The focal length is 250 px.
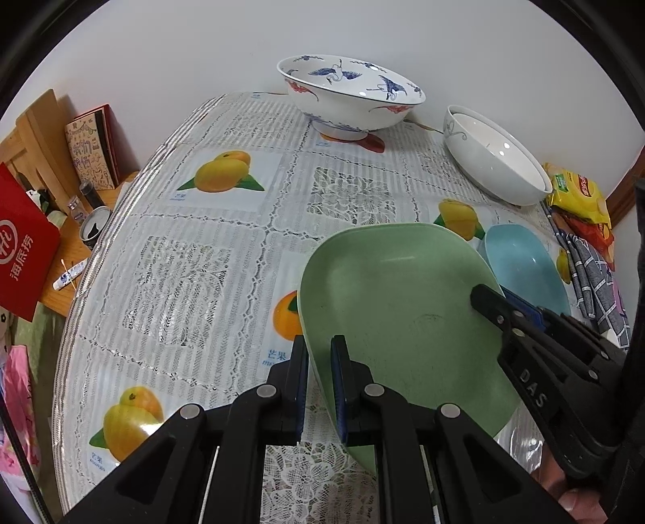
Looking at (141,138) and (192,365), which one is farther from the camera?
(141,138)

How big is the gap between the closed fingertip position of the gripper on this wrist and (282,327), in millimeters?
40

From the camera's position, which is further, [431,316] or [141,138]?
[141,138]

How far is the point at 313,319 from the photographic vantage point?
5.45 inches

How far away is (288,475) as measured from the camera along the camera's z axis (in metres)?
0.119

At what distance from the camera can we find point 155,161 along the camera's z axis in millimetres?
221

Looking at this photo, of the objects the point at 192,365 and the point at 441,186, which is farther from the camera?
the point at 441,186

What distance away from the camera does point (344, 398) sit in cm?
7.6

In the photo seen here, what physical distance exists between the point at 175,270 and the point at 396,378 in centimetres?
17.3

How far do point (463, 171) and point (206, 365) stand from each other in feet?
1.237

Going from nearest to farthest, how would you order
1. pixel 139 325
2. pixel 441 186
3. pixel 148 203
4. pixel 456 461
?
pixel 456 461 → pixel 139 325 → pixel 148 203 → pixel 441 186

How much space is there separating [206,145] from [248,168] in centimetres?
7.6

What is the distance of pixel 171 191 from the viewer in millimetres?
202

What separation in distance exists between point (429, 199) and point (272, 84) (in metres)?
0.313

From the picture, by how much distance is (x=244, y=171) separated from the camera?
0.725 ft

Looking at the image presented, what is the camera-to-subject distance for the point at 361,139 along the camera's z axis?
282 mm

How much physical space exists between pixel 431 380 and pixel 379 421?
0.295ft

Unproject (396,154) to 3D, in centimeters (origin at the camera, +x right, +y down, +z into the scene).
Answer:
(9.7, -15.9, 27.3)

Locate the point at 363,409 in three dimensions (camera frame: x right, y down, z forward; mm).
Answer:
(15, 44, 75)

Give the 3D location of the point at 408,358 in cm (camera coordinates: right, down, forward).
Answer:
(5.7, 4.9, 14.5)

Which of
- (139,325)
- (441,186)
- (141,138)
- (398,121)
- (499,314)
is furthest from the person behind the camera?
(141,138)

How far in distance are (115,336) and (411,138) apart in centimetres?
42.0

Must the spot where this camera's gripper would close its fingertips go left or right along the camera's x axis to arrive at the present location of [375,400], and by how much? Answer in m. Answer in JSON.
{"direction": "right", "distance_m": 0.019}

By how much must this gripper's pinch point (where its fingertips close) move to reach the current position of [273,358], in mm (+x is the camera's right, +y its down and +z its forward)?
(-29, 16, 22)

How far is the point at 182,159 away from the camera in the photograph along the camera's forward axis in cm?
22.3

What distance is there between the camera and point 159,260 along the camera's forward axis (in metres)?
0.169

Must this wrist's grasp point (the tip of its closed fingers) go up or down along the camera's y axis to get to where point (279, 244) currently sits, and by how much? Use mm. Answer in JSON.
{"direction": "up", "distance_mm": 63}
